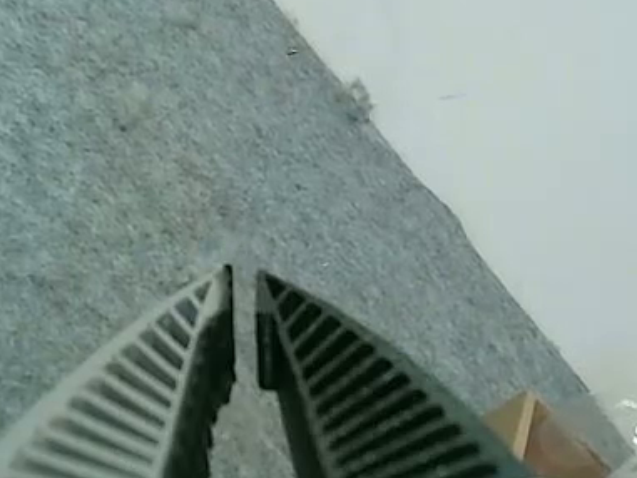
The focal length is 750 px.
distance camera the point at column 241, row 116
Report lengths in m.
0.358 metres
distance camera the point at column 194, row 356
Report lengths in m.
0.113 metres
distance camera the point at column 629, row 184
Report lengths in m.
0.448 metres
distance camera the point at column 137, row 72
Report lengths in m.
0.328 metres
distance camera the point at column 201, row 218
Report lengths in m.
0.291 metres
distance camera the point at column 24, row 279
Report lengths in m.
0.221 metres
